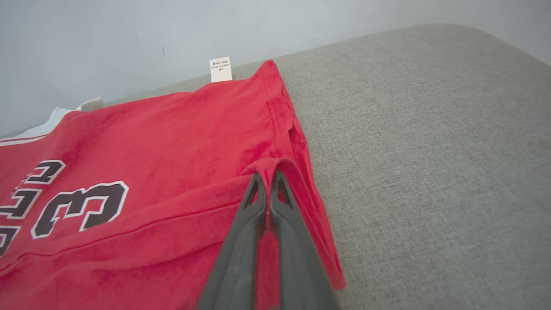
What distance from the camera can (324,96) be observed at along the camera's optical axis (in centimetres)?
20.4

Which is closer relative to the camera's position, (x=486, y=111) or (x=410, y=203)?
(x=410, y=203)

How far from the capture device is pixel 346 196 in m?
0.137

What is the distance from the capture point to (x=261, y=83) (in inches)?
9.12

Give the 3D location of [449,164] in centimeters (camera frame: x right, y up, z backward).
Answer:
(11.8, 0.5, -14.0)

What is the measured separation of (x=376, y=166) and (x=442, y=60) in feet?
0.568

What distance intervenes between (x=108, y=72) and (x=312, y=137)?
47.2cm

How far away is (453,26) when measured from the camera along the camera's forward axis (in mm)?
283

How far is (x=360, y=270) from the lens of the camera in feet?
0.369

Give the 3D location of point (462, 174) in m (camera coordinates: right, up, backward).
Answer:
(0.123, -0.002, -0.134)

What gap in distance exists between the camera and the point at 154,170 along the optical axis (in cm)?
17.9

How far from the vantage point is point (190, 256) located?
0.132 metres

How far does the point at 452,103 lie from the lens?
0.569 feet

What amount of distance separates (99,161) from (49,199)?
0.052 meters

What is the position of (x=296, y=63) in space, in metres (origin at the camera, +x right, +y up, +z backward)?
(0.025, 0.135, -0.261)

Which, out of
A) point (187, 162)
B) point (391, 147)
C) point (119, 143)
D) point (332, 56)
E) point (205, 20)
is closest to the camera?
point (391, 147)

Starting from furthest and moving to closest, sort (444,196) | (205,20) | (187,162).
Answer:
1. (205,20)
2. (187,162)
3. (444,196)

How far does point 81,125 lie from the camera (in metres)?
0.220

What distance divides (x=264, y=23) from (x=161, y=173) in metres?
0.355

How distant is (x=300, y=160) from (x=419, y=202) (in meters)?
0.080

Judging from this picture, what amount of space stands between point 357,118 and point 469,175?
8.6 centimetres

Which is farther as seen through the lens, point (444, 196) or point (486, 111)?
point (486, 111)
